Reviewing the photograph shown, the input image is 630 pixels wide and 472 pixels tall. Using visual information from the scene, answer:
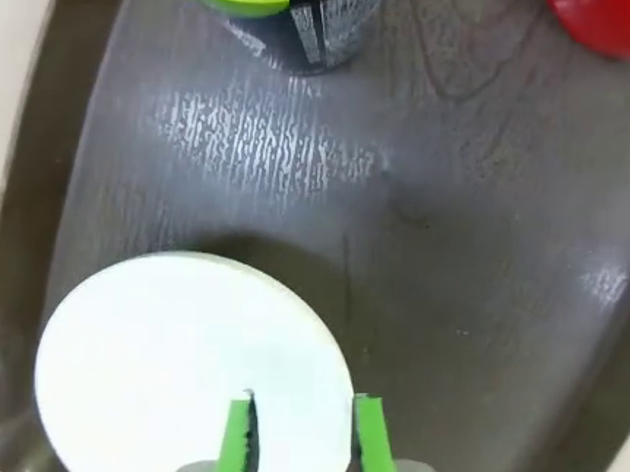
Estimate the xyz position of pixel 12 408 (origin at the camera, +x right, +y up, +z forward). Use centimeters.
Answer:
(-14.7, -8.1, 21.8)

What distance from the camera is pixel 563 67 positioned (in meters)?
0.19

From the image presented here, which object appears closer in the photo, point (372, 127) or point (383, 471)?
point (383, 471)

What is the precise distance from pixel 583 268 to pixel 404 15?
0.12 meters

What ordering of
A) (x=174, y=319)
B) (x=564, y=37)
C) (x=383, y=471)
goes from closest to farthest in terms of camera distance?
1. (x=383, y=471)
2. (x=174, y=319)
3. (x=564, y=37)

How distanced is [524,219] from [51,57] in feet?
0.63

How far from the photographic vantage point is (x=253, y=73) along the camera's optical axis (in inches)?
7.61

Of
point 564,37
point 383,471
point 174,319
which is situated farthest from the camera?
point 564,37

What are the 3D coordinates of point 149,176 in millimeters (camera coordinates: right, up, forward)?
(-65, 25, 202)

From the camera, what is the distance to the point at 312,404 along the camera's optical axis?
0.517 ft

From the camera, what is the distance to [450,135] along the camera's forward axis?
194mm

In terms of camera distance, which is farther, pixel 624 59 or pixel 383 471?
pixel 624 59

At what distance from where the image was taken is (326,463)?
16.2cm

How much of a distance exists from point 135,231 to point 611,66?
207 millimetres

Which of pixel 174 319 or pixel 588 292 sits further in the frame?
pixel 588 292

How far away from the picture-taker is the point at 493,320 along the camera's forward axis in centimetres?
20.7

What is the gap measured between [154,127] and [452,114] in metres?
0.12

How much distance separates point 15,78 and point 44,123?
0.04 meters

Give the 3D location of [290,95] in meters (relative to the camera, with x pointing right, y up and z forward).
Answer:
(-0.009, 0.053, 0.194)

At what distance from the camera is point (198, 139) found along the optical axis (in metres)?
0.20

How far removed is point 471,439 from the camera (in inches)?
8.64

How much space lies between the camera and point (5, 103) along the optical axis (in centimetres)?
20.1

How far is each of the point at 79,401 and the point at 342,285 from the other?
0.11 metres
